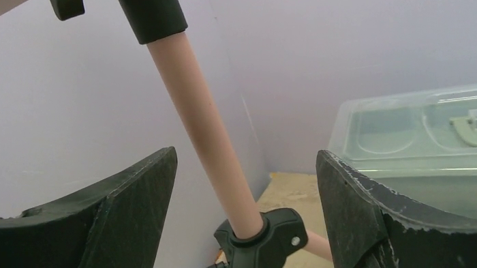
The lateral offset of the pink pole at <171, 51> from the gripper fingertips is 34 millimeters left.
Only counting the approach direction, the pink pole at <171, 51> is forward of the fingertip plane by 28 millimeters.
